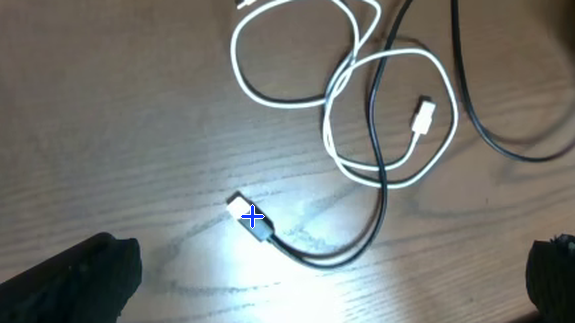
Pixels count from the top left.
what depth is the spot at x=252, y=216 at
Looks like 32.6 cm.
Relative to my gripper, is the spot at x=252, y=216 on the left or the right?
Confirmed: left.
